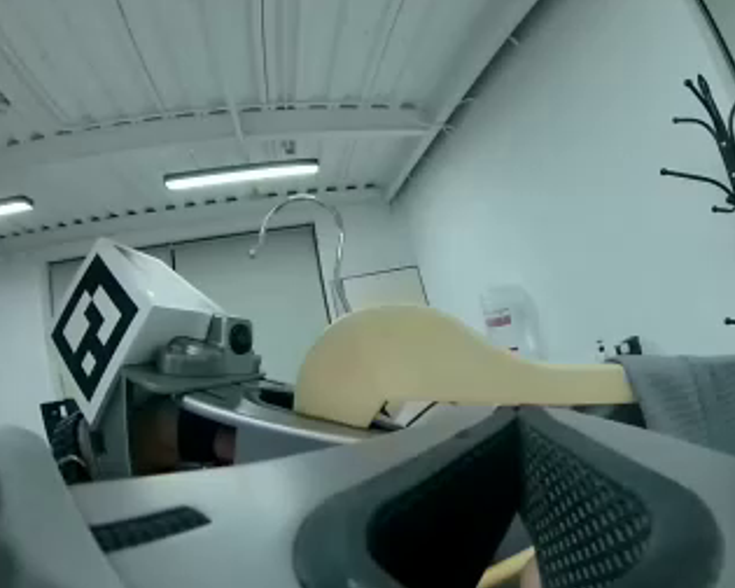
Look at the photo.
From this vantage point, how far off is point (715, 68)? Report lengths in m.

0.614 m.

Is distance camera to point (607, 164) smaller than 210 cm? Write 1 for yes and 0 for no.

1

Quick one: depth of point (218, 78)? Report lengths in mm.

2090 mm.

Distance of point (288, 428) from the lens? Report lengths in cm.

15.7 cm.

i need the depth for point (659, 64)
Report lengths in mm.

820 mm.

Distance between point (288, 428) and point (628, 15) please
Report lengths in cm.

171.1 cm.

